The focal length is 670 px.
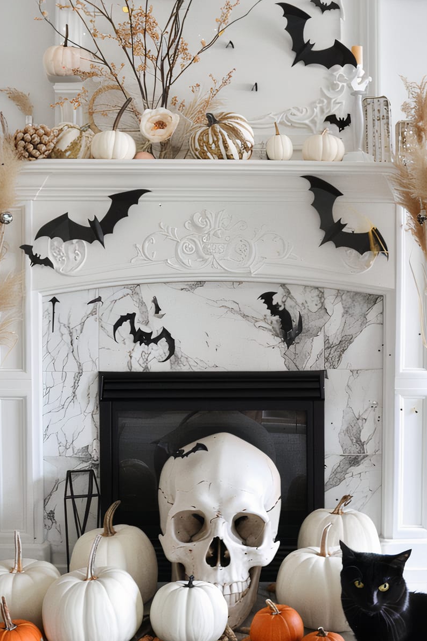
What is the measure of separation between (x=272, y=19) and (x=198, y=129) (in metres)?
0.63

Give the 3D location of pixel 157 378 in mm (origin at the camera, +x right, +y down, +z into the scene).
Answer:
(-224, 232, 2682)

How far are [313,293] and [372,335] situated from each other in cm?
30

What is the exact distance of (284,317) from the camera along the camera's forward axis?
8.85 ft

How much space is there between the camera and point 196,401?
2.69 meters

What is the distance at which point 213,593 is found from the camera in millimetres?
2087

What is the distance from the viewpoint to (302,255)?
2651 millimetres

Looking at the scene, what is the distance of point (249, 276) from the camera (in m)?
2.66

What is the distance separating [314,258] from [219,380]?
0.62 meters

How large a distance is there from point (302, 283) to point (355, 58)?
3.05 ft

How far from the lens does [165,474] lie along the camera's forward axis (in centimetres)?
250

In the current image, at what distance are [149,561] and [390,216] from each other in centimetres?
161

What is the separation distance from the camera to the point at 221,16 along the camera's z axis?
2748 mm

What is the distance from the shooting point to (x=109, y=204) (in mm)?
2632

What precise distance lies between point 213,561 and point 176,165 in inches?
55.8

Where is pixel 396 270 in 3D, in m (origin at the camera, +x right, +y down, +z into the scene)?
(0.73, -0.20, 2.66)

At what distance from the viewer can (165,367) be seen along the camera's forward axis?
2706 mm

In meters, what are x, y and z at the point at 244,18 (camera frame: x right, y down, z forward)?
(0.13, -1.25, 2.76)
